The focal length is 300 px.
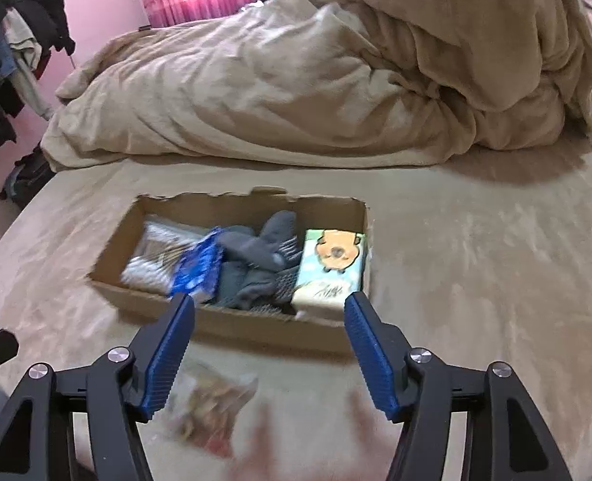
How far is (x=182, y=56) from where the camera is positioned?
0.447 metres

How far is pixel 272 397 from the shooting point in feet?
0.715

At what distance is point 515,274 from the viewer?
0.251 metres

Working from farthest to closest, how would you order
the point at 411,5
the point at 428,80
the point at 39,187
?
the point at 39,187
the point at 428,80
the point at 411,5

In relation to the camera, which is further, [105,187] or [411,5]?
[105,187]

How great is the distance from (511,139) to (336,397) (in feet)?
1.563

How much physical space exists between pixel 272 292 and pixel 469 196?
11.31 inches

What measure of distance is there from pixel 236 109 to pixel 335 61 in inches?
6.16

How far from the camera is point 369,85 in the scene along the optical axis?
344 mm

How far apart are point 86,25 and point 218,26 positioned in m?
1.919

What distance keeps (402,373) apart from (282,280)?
166mm

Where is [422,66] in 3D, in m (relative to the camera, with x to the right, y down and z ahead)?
(0.178, -0.230, 0.325)

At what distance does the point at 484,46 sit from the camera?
0.237 meters

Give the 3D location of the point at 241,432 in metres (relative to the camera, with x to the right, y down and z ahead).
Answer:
(-0.040, 0.157, 0.201)

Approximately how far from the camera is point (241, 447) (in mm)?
193

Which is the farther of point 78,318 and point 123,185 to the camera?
point 123,185

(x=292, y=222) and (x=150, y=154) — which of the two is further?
(x=150, y=154)

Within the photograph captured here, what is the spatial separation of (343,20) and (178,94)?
285 mm

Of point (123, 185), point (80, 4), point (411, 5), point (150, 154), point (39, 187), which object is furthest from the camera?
point (80, 4)

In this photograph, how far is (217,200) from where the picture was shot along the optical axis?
290 millimetres

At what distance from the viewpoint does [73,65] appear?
126.9cm

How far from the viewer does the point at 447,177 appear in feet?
1.217

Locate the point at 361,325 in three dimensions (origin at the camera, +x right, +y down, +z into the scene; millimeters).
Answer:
(23, 30, 100)
